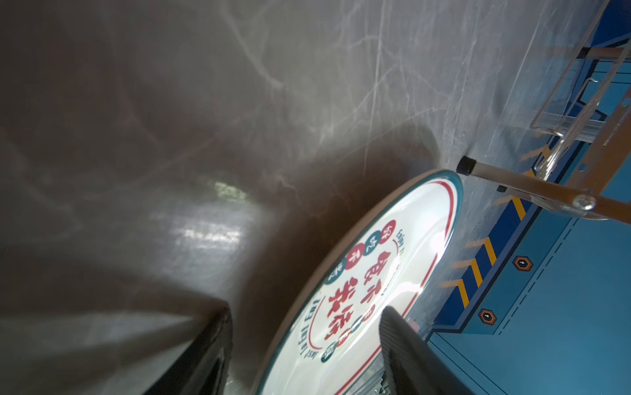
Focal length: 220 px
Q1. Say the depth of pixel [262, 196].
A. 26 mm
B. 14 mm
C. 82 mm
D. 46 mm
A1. C. 82 mm

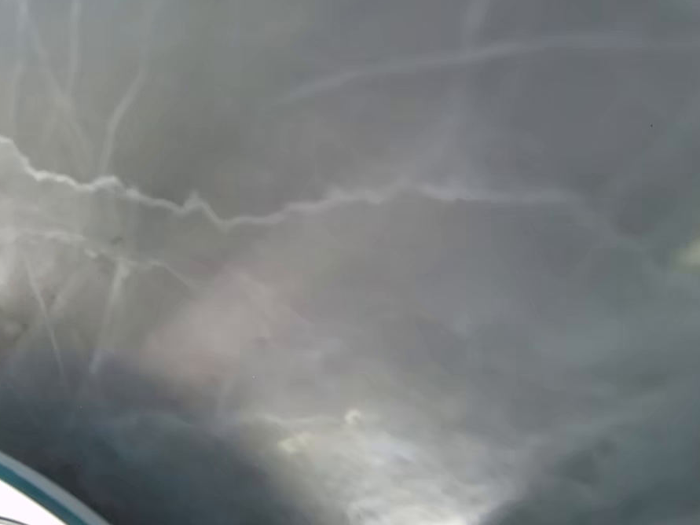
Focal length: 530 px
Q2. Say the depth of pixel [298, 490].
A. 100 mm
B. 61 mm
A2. A. 100 mm

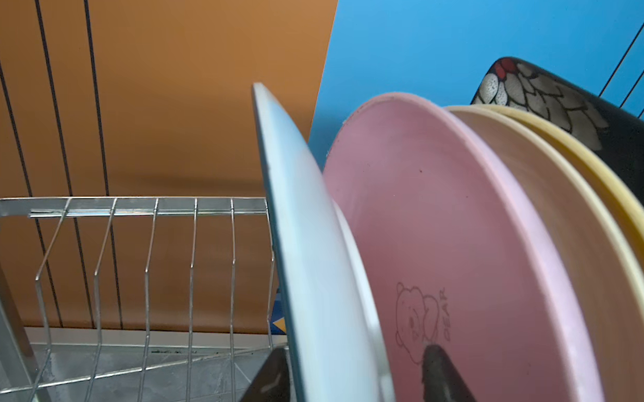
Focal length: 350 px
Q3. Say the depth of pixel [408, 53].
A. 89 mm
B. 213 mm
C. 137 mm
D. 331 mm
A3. D. 331 mm

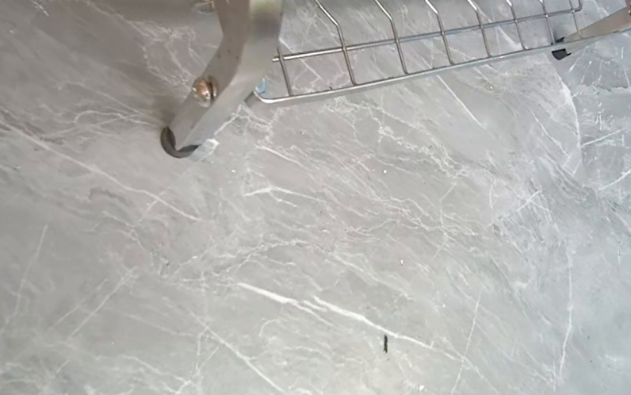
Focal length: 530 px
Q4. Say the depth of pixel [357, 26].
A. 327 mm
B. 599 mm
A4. A. 327 mm

